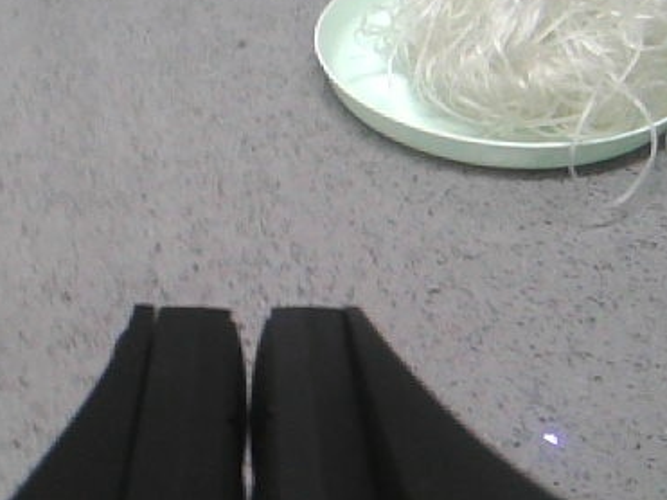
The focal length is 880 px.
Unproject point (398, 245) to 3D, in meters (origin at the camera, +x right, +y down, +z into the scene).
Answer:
(0.025, -0.002, 0.353)

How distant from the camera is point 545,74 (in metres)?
0.373

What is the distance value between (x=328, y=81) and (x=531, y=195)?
123mm

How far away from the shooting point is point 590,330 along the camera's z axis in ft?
1.057

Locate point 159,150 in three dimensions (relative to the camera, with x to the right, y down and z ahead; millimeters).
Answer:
(-80, -46, 399)

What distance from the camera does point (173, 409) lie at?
9.2 centimetres

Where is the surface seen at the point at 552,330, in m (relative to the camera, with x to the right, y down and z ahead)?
(0.076, 0.027, 0.322)

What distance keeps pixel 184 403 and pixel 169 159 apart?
1.019 feet

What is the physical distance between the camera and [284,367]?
0.102 m

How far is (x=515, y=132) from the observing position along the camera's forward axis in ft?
1.261

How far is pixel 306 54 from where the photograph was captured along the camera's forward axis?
0.463 m

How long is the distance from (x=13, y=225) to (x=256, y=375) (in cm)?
28.3

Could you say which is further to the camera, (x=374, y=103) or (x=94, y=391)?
(x=374, y=103)

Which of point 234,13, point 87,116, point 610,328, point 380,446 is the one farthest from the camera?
point 234,13

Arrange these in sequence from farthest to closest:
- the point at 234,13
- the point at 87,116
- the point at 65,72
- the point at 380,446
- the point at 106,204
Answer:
the point at 234,13 > the point at 65,72 > the point at 87,116 > the point at 106,204 > the point at 380,446

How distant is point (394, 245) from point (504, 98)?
0.082 metres

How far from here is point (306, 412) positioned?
0.311 feet

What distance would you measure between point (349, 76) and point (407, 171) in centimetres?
7.7

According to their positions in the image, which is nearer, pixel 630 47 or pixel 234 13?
pixel 630 47

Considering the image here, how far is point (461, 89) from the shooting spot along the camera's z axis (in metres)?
0.383

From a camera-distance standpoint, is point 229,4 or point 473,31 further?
point 229,4

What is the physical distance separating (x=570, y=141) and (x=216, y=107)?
0.541ft

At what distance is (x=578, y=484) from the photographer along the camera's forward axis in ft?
0.911
